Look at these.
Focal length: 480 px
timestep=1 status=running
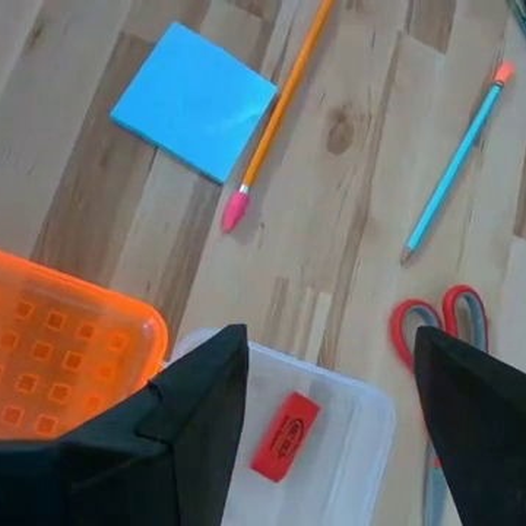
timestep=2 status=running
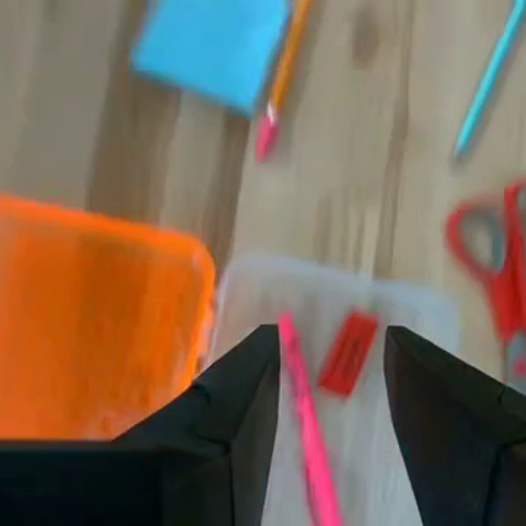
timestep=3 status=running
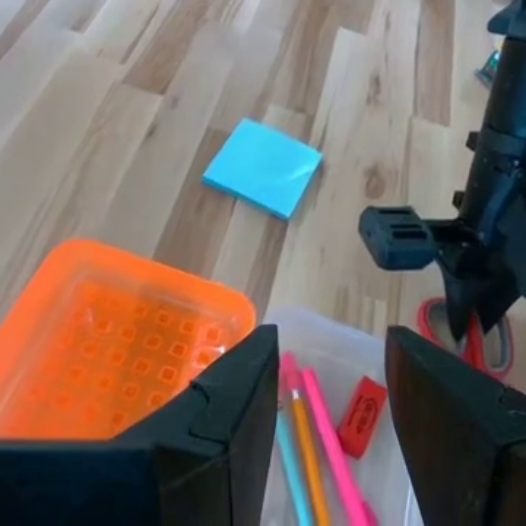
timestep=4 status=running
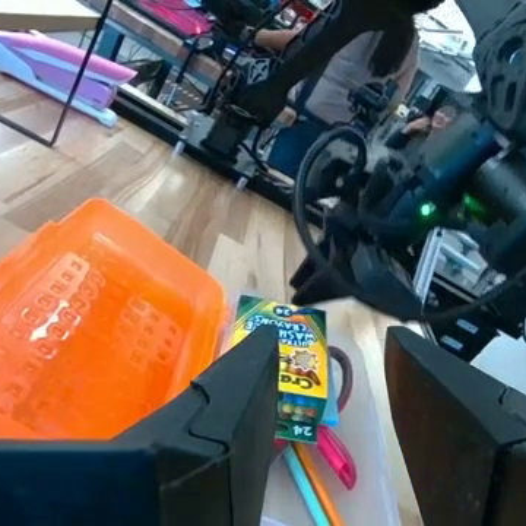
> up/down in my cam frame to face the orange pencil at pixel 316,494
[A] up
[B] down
B
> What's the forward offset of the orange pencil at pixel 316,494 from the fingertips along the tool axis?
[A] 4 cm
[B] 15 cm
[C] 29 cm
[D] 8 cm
B
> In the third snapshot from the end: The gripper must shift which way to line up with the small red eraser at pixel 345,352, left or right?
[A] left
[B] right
B
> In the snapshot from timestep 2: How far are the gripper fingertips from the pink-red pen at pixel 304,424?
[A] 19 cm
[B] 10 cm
A
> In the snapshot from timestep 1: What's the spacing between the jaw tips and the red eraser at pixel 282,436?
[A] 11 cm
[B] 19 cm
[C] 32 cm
B
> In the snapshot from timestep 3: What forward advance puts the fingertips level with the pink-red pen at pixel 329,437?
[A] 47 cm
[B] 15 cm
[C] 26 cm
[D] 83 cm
B
